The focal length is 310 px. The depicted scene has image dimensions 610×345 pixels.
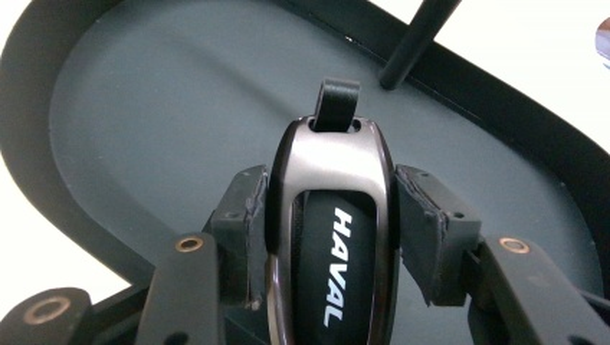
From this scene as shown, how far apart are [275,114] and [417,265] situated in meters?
0.107

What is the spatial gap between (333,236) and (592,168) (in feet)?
0.455

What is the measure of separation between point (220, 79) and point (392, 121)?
9.2cm

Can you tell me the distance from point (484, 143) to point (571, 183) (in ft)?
0.150

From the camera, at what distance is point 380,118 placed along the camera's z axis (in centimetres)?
16.4

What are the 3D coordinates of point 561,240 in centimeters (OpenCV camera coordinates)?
(12.9, 3.4, 15.6)

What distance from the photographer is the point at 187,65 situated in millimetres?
164

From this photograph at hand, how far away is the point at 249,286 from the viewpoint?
0.238ft

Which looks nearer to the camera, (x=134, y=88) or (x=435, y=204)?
(x=435, y=204)

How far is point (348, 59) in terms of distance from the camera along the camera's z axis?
0.557 feet

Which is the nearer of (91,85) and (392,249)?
(392,249)

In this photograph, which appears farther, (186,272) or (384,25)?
(384,25)

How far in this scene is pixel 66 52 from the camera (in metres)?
0.157

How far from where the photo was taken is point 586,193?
15.2cm

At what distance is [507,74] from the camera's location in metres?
0.176

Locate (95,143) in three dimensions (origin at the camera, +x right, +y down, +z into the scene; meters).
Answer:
(-0.103, -0.014, 0.153)

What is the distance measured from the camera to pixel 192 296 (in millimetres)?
55
